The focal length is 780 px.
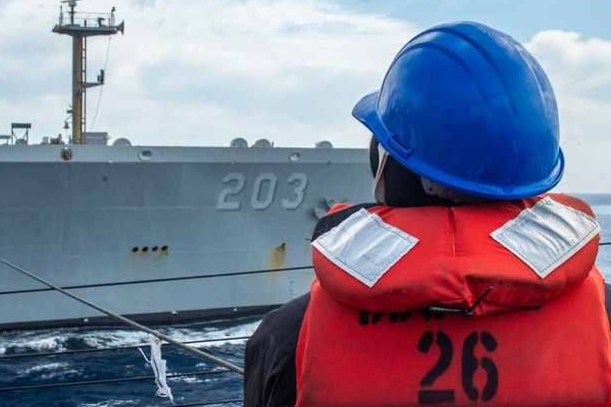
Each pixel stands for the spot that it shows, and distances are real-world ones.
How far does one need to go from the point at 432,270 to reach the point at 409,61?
0.38 meters

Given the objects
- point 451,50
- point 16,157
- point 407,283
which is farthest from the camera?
point 16,157

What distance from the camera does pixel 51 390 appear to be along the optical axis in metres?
13.0

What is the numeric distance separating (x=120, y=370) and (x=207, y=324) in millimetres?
3119

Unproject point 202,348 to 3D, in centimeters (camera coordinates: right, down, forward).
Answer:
(-187, 263, 1401)

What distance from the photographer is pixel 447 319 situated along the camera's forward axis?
3.20ft

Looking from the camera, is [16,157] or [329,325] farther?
[16,157]

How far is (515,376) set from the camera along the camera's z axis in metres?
0.96

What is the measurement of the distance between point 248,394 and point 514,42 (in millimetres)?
648

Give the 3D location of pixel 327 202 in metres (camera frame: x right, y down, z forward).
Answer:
(0.48, -0.01, 17.37)

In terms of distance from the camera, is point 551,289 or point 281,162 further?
point 281,162

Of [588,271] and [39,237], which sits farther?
[39,237]

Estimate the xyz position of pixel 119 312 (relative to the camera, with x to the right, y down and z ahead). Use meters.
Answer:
(-3.97, 2.32, 16.43)

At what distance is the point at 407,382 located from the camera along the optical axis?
961 mm

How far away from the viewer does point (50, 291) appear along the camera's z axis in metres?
15.8

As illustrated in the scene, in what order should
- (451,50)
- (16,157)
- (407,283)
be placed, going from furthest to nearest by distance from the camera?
(16,157) > (451,50) > (407,283)

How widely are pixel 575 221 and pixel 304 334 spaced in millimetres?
392

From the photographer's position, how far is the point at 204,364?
48.1 ft

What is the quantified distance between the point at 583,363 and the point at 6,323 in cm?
1678

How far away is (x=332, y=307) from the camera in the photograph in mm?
1013

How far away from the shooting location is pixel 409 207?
1100 millimetres

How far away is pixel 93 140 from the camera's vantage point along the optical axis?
17487mm

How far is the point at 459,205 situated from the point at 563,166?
220 mm
